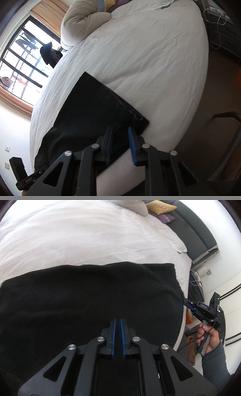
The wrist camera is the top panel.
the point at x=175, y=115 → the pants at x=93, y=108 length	134 mm
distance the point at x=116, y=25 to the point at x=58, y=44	2459 mm
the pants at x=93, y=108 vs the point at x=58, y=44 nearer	The pants at x=93, y=108
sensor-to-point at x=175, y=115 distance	101 mm
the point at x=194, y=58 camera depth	113 mm
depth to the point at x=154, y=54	154 mm
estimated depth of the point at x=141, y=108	127 mm
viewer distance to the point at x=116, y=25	399 mm
